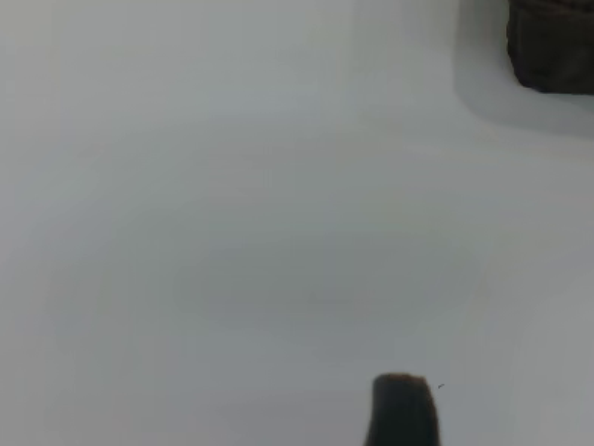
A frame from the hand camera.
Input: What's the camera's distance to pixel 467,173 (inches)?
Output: About 20.9 inches from the camera.
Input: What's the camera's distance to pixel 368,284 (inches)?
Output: About 19.7 inches from the camera.
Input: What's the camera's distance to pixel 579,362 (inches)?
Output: About 18.9 inches from the camera.
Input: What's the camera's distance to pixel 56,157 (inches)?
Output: About 21.2 inches from the camera.
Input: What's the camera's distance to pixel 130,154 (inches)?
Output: About 21.2 inches from the camera.
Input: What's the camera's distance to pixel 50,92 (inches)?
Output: About 22.0 inches from the camera.
